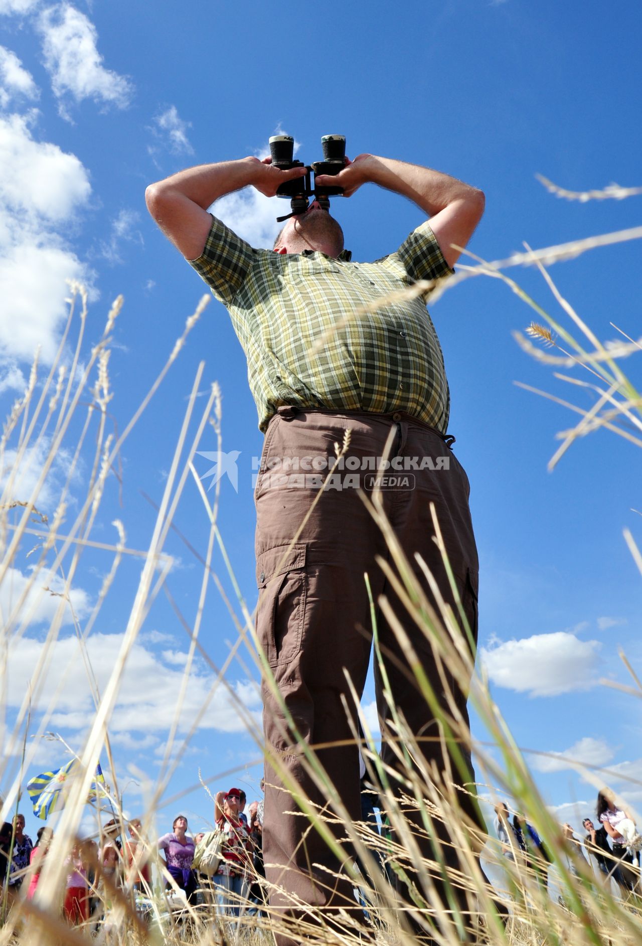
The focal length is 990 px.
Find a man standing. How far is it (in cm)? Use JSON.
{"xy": [338, 534], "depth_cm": 176.2}
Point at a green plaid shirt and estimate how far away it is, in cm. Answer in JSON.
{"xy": [319, 305], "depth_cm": 195.7}
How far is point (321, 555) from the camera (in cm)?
174.8
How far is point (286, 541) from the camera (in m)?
1.782
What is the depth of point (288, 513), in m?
1.792
